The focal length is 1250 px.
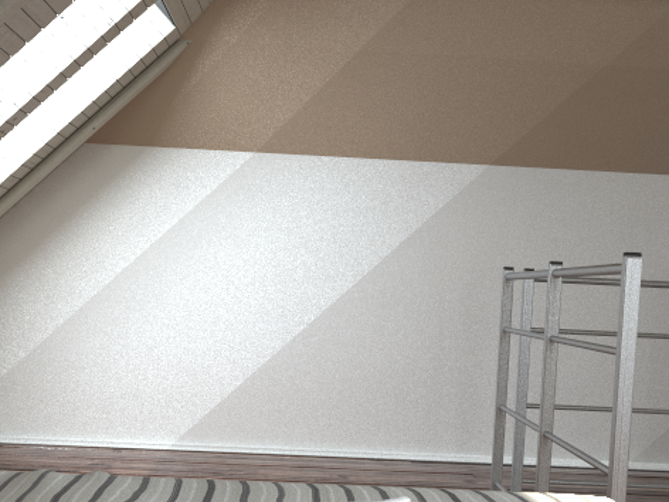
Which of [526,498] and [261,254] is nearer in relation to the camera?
[526,498]

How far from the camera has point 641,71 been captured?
17.0 feet

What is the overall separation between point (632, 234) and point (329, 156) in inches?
53.7

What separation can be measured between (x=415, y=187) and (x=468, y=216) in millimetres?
258

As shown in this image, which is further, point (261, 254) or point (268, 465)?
point (261, 254)

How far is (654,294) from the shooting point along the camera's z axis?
17.9 feet

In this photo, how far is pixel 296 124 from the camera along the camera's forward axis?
5.36 metres

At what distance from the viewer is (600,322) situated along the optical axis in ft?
17.9

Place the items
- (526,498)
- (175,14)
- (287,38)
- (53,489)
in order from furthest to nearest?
1. (287,38)
2. (175,14)
3. (526,498)
4. (53,489)

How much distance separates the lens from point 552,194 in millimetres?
5452

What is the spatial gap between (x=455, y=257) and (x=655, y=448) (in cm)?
123

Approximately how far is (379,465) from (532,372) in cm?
82

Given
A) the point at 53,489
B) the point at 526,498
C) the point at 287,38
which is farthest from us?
the point at 287,38

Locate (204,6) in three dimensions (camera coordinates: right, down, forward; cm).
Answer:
(-50, -94, 502)

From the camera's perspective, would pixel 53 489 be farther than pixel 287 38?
No

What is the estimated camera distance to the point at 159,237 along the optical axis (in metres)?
5.41

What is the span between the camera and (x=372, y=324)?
5422 millimetres

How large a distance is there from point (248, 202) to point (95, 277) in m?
0.73

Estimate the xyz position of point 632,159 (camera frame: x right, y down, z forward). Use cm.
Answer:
(129, -39, 543)

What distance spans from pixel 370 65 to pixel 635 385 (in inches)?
70.7

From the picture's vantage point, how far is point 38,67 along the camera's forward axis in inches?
169

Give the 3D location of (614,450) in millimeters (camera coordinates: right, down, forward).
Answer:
(560, 397, 2449)

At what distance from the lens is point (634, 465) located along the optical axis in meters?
5.40
